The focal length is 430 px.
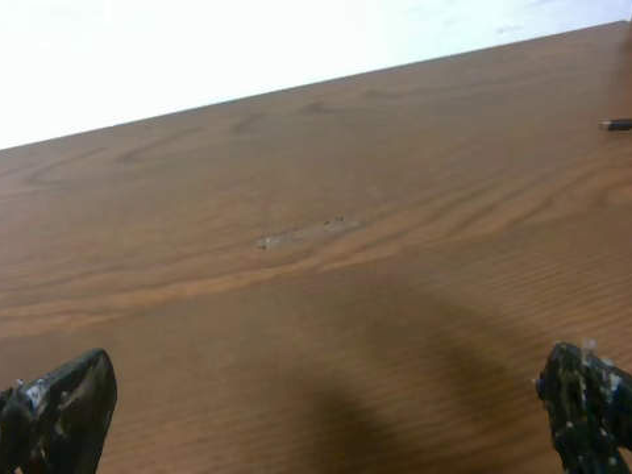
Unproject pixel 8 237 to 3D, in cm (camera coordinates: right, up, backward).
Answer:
(-28.1, -0.1, -39.0)

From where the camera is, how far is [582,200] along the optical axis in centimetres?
31.1

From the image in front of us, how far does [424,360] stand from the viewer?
23.6 cm

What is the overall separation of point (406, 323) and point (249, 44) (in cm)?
42.0

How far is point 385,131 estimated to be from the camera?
43.3cm

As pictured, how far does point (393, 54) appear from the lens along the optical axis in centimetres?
56.2

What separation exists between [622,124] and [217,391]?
1.310 feet

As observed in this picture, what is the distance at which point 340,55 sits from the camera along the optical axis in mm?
553

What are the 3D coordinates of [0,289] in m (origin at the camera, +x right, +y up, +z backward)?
(-0.249, -0.041, -0.337)

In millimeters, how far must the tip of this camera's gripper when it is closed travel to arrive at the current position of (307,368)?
154

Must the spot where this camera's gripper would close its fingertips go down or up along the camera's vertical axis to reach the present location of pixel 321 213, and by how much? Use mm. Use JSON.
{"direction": "up", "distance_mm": 53}

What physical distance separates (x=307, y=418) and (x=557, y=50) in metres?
0.539

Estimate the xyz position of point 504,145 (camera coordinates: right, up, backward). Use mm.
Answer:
(170, 82, -380)

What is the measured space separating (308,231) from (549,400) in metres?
0.250

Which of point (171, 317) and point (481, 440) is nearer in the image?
point (481, 440)

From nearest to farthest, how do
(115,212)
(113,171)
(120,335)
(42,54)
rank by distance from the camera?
(120,335), (115,212), (113,171), (42,54)

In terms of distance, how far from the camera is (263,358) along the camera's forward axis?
25.3 centimetres

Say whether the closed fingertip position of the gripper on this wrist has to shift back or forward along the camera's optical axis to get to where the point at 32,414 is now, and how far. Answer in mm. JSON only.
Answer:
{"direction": "back", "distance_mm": 25}

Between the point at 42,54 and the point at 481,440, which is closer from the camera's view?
the point at 481,440

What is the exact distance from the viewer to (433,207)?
332 mm

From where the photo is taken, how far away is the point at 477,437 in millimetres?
201

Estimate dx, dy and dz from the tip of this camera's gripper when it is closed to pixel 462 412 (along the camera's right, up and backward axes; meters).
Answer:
(0.072, -0.053, -0.116)

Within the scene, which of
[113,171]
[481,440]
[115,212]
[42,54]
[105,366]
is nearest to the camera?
[105,366]

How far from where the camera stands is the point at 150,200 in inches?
15.72

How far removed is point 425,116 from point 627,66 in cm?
23.9

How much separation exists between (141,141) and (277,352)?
351 millimetres
